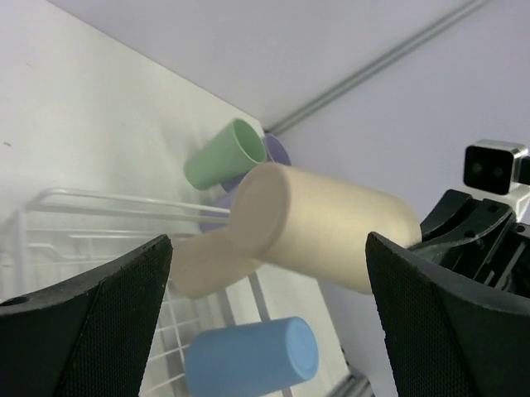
After rotating the image 180 degrees, would the blue cup at x=251, y=360 be shown lower than the mouth-up green cup at x=236, y=149?
no
If a level laser beam moves downward across the image from its top, which of the blue cup at x=251, y=360 or the mouth-up green cup at x=236, y=149 does it cross first?
the mouth-up green cup
With one ping from a sonar on the camera, would it pick up the echo off the purple cup at x=271, y=140 after the one off the blue cup at x=251, y=360?
yes
